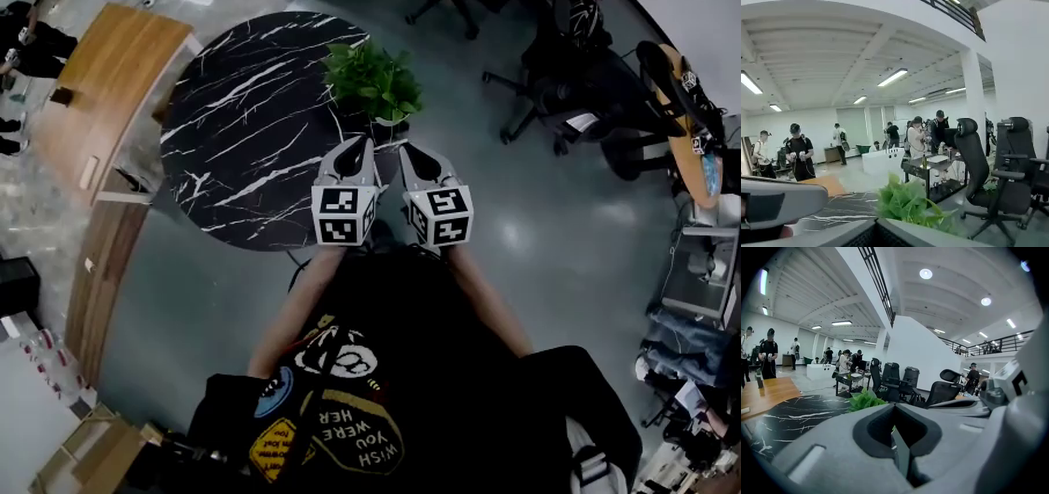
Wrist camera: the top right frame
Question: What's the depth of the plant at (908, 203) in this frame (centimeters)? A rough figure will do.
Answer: 31

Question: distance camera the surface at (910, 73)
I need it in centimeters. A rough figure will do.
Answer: 413

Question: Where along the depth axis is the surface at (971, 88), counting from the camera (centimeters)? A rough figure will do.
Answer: 246

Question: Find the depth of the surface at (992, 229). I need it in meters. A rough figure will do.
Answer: 1.04

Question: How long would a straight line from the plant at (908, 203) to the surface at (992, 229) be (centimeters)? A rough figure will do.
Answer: 147

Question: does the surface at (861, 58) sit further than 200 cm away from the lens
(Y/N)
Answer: Y

